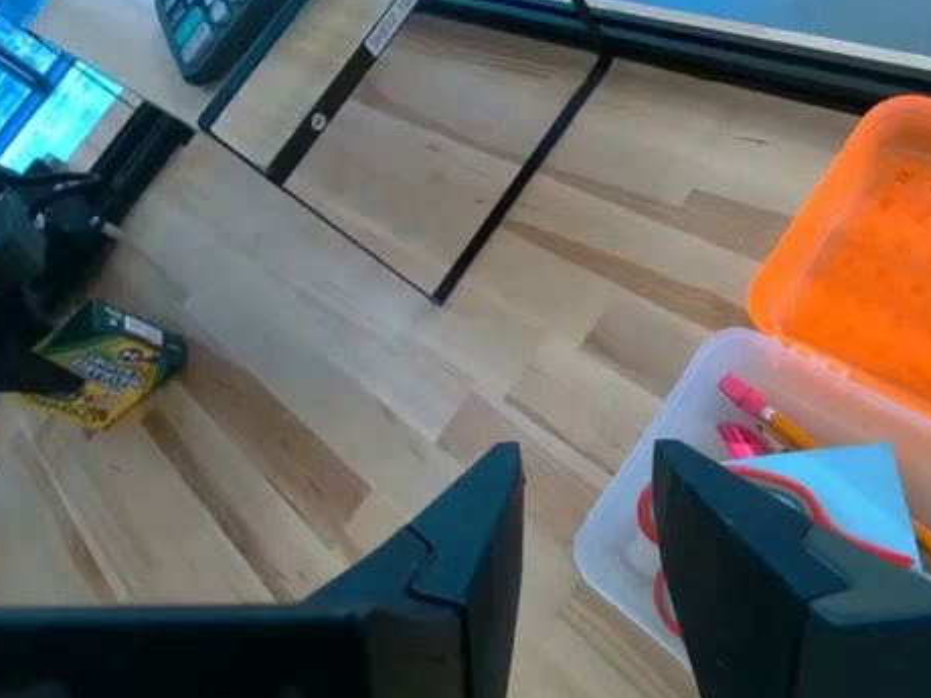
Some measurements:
[request] Which side of the fingers is the black calculator on, and how far over in cm? Reply in plain English.
[reply] 18.2 centimetres left, approximately.
[request] If the hand keeps moving straight where it points, how far until the fingertips are level with the black calculator in cm? Reply in plain English.
[reply] Looks like 28.7 centimetres.
